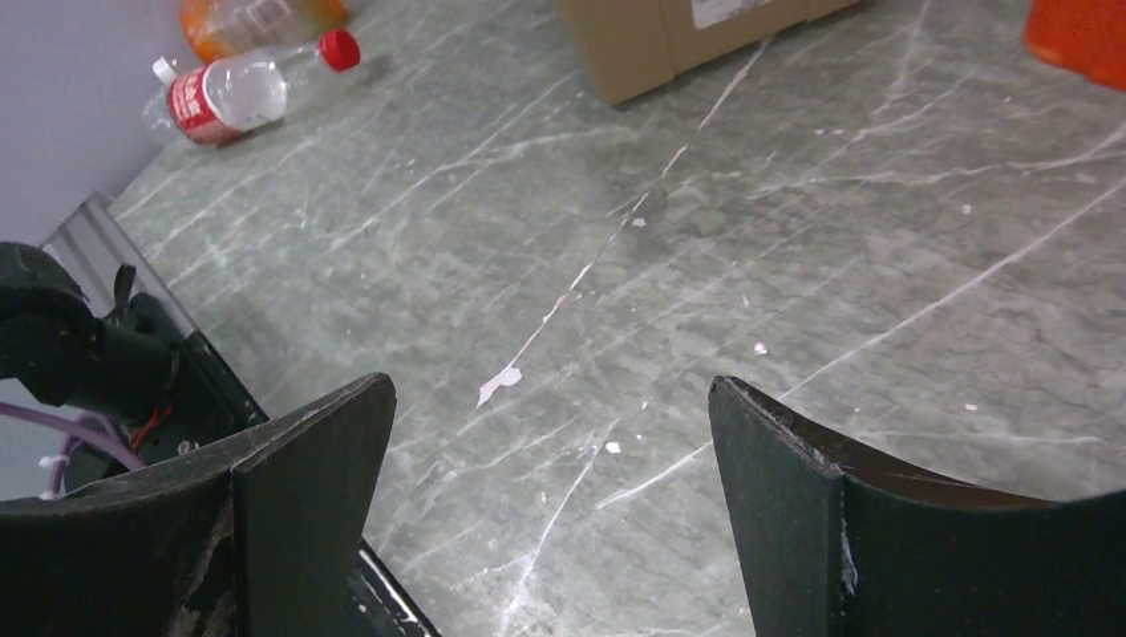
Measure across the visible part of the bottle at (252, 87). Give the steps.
Physical span ≈ 6.1 cm
Edges: (240, 55), (265, 122)
Apparent span = √((265 − 240)² + (122 − 55)²) = 72 px
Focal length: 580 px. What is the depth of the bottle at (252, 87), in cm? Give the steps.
Distance from the camera = focal length × physical span / apparent span = 580 × 6.1 / 72 = 49.1 cm
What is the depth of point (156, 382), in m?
0.414
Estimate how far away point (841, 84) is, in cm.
35.8
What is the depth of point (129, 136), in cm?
59.6
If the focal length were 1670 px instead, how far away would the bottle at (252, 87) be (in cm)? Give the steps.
Distance from the camera = focal length × physical span / apparent span = 1670 × 6.1 / 72 = 141.5 cm
